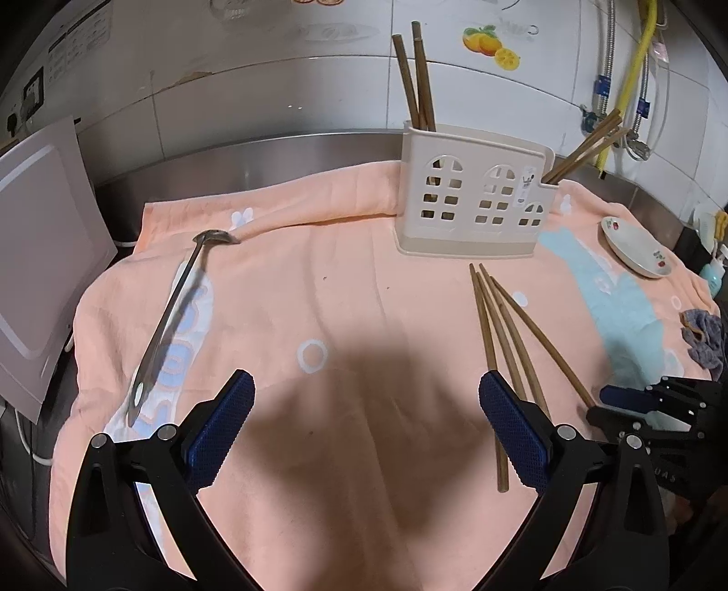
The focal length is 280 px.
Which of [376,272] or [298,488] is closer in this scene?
[298,488]

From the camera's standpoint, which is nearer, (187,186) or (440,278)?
(440,278)

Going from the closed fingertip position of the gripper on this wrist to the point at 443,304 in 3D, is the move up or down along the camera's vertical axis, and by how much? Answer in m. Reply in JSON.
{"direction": "up", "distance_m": 0.025}

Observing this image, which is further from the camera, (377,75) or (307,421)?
(377,75)

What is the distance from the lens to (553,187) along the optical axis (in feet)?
0.83

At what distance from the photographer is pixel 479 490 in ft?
0.46

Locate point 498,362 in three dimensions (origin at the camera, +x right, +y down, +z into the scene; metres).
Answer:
(0.111, 0.058, 0.213)

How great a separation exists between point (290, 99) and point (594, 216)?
1.875 ft

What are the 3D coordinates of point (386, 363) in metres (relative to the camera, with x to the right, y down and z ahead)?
(0.015, 0.053, 0.211)

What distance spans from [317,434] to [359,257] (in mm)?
192

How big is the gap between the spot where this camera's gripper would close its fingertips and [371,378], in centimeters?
7.7

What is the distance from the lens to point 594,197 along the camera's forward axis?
0.39 meters

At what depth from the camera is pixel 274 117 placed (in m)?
0.30

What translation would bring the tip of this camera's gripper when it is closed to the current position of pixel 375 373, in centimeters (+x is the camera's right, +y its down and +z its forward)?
(0.7, 2.5, 7.4)

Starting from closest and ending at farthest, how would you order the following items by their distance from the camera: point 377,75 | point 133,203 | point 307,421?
point 307,421 → point 377,75 → point 133,203

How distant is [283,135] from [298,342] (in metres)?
0.26

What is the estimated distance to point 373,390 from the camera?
0.637ft

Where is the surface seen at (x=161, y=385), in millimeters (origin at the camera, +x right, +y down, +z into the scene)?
(-176, 79, 183)

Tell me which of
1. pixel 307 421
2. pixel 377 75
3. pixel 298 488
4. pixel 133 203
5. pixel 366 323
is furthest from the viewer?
pixel 133 203

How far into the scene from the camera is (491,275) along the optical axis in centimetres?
29.6

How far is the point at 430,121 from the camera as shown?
21.1 cm

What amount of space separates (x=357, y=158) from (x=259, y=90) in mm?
165

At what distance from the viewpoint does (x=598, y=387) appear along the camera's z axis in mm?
186

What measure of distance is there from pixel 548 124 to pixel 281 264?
0.47 m

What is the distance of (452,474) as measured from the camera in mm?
149

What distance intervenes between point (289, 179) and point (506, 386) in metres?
0.35

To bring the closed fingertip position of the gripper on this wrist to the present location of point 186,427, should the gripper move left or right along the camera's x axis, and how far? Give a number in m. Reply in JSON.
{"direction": "left", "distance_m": 0.055}
